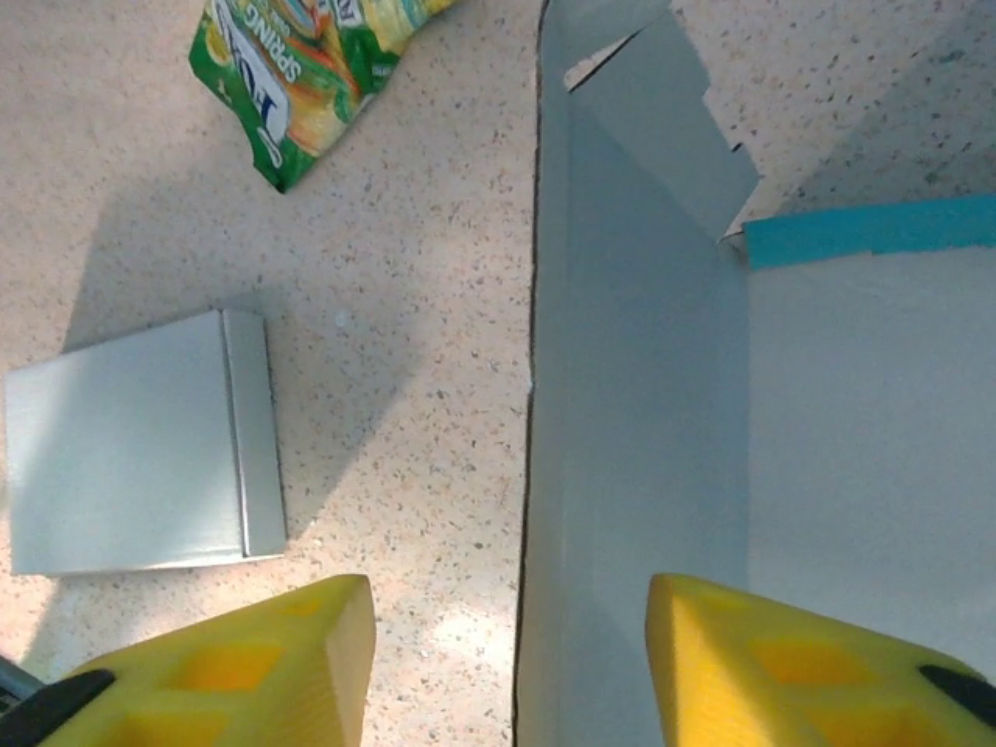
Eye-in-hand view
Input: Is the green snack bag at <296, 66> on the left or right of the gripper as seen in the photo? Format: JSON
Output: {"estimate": "left"}
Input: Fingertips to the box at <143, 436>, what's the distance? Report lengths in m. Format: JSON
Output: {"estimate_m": 0.316}
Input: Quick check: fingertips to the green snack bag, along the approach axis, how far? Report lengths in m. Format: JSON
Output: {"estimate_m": 0.278}
